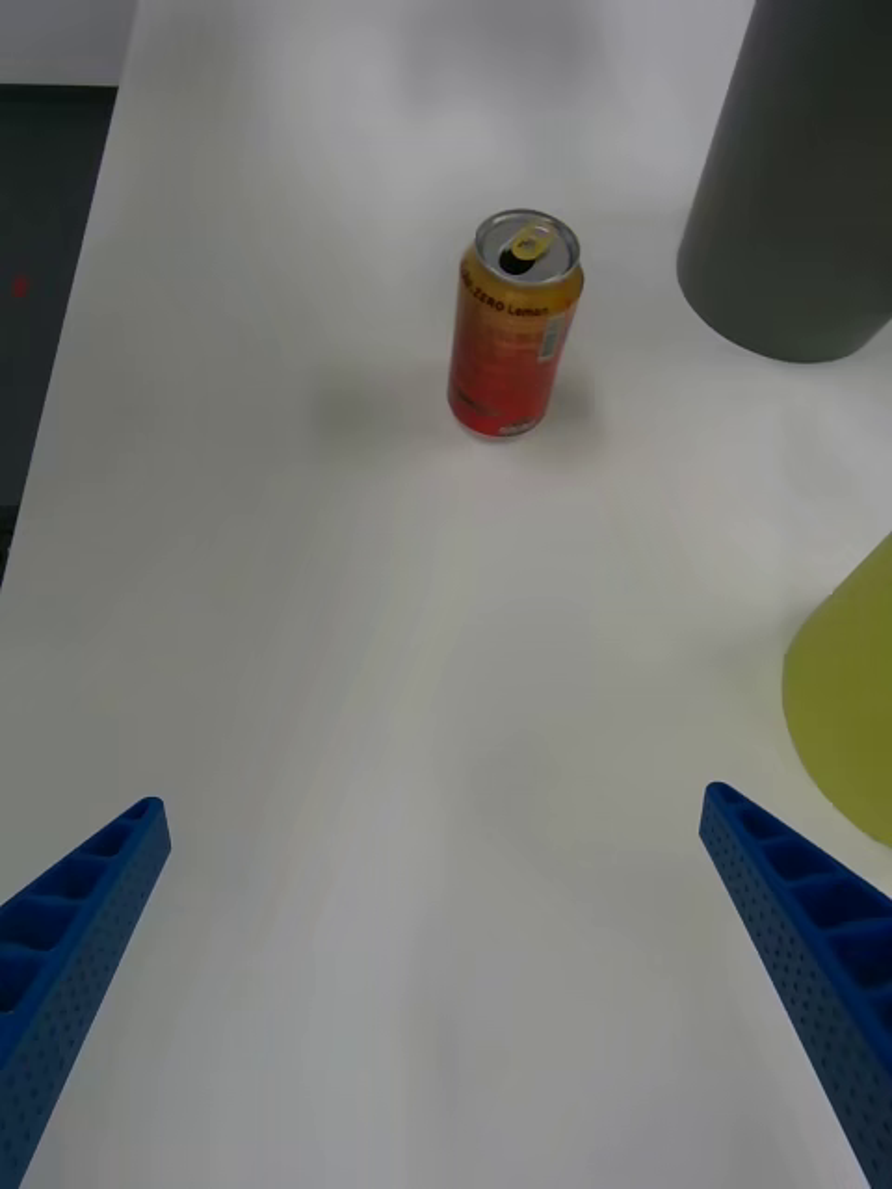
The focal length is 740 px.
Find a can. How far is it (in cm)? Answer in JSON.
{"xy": [511, 324], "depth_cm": 37.4}
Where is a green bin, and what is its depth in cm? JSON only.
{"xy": [844, 695], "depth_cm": 34.9}
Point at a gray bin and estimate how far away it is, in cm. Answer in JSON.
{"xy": [800, 175], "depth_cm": 40.8}
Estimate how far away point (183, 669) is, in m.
0.380
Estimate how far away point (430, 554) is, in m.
0.426
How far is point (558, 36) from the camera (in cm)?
66.9
